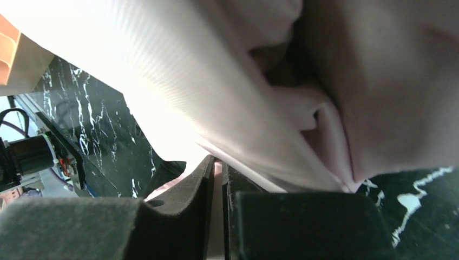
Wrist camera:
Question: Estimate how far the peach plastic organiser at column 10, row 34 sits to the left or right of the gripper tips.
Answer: left by 235 mm

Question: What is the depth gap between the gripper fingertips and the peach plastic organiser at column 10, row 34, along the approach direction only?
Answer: 171 mm

